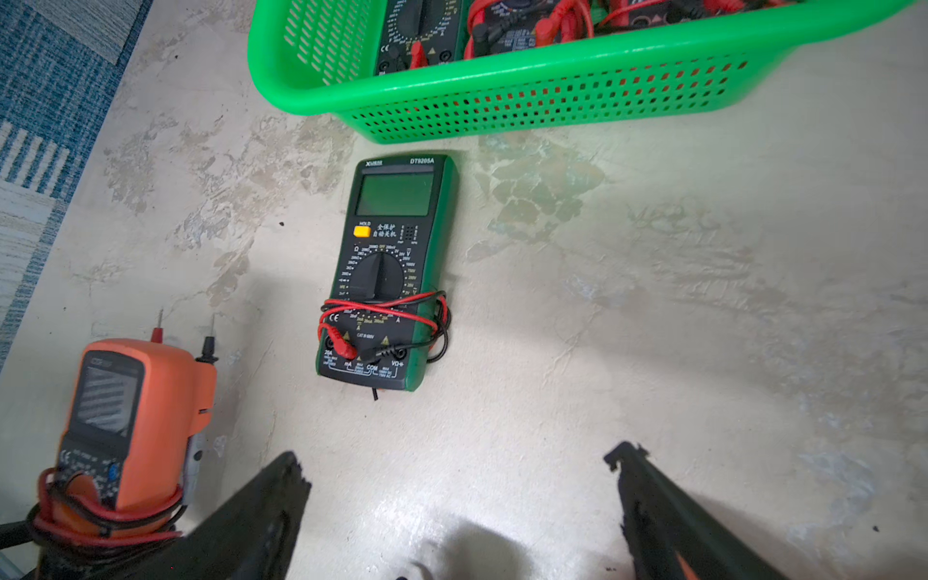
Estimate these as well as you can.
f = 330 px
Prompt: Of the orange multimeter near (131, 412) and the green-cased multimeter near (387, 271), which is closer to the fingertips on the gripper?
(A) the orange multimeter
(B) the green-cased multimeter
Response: B

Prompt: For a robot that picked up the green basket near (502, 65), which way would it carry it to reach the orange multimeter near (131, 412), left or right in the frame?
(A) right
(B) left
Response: B

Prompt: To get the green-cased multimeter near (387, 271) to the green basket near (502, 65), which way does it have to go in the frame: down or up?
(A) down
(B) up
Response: B

